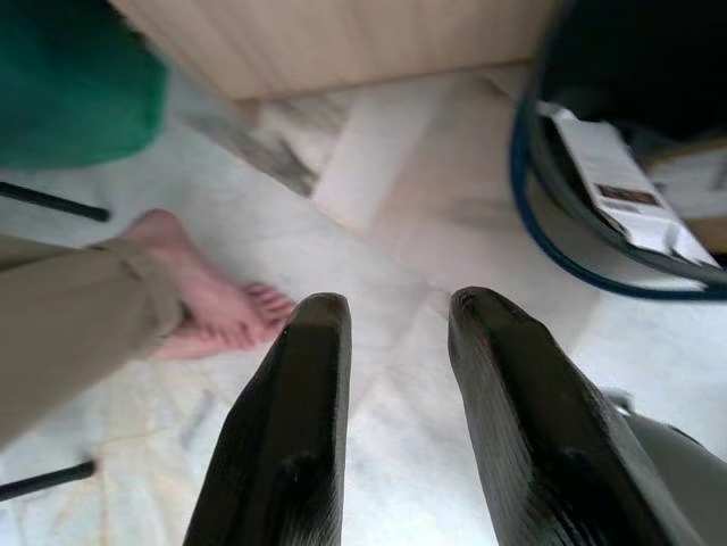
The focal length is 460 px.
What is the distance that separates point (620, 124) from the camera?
555 millimetres

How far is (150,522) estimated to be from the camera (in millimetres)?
685

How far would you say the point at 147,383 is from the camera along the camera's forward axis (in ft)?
2.317

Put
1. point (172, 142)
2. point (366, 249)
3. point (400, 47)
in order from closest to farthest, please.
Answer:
point (400, 47)
point (366, 249)
point (172, 142)

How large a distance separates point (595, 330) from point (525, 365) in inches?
22.85

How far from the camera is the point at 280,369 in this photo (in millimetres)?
67

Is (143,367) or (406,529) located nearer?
(406,529)

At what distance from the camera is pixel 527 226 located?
45.3 cm

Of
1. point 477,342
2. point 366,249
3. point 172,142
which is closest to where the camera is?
point 477,342

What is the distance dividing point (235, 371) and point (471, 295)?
0.628m

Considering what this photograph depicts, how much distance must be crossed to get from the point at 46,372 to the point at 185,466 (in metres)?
0.374

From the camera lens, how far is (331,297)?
0.091 metres

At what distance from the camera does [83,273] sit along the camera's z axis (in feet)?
1.460

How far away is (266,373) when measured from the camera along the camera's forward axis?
0.067 meters

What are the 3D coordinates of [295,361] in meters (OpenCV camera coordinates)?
(-0.011, 0.013, 0.068)

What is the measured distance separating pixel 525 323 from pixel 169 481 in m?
0.750

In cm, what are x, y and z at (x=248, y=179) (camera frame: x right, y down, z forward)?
(-18.8, -14.5, 72.4)

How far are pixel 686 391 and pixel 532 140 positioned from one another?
396 mm

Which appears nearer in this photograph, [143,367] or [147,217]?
[147,217]

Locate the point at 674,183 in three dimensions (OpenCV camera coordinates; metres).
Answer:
(0.310, -0.090, 0.468)

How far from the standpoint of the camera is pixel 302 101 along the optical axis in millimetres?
703

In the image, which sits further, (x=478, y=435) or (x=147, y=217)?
(x=147, y=217)

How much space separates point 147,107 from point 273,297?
43.9 centimetres
